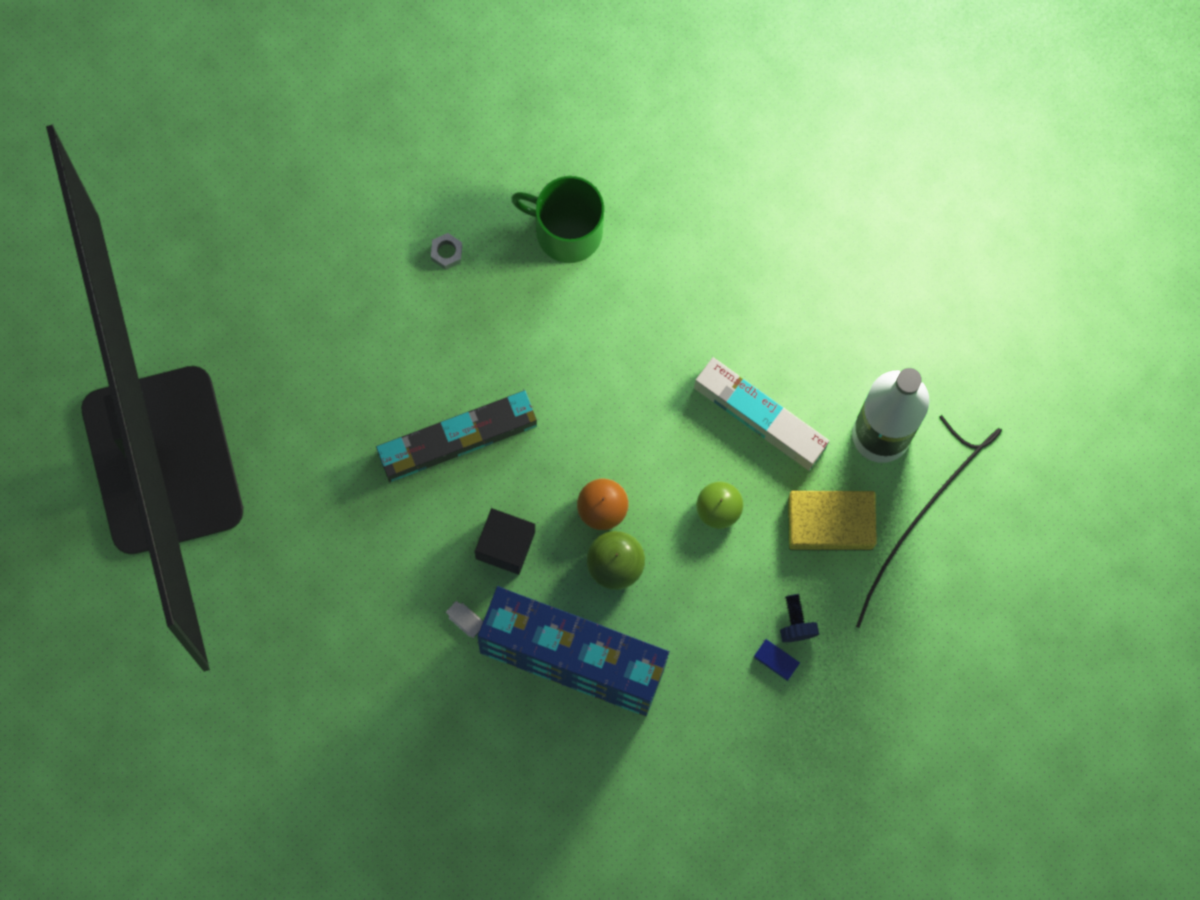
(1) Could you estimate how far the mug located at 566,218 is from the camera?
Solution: approx. 3.92 m
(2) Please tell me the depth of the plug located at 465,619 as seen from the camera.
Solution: approx. 3.80 m
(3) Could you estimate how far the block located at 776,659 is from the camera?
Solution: approx. 3.79 m
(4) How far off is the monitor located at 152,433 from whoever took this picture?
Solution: approx. 3.84 m
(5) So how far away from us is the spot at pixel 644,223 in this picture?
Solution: approx. 3.92 m
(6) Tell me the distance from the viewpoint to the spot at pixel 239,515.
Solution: approx. 3.82 m
